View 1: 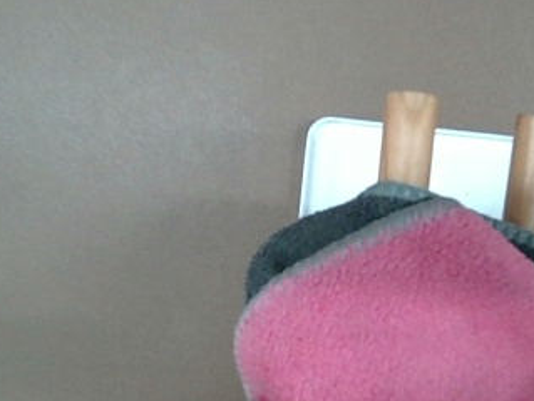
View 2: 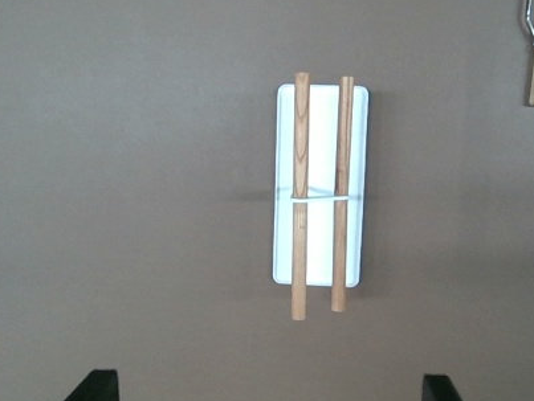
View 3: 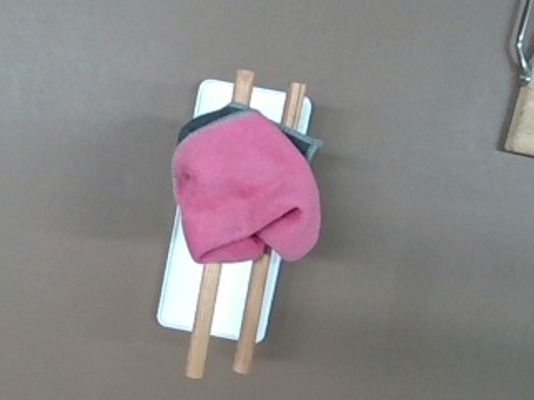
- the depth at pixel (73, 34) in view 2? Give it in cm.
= 63.1
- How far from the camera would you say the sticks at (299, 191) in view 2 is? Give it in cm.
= 49.6
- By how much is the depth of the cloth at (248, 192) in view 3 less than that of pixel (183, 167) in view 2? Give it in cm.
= 17.9
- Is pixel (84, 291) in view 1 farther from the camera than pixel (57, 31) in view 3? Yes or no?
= No.
